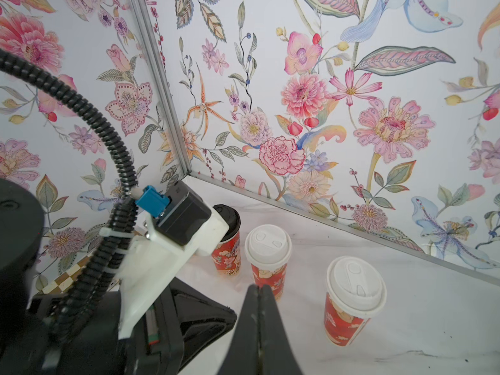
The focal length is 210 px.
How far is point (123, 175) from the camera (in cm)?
12.7
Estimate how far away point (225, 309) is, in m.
0.193
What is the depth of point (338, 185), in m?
0.624
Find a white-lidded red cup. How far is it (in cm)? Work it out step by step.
Position in the image: (268, 245)
Edges: (246, 256), (286, 265)
Size in pixels = √((286 − 246)² + (265 − 256)²) = 41 px
Actual size ≈ 7.3 cm
Distance from the camera = focal length × actual size / size in pixels = 210 × 7.3 / 41 = 37.4 cm
